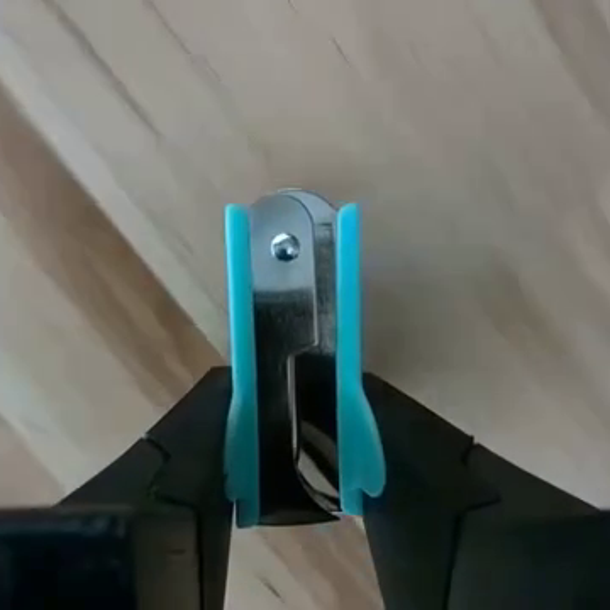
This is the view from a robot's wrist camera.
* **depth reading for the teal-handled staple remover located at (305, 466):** 91 millimetres.
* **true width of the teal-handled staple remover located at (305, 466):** 21 millimetres.
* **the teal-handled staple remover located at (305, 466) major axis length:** 56 millimetres.
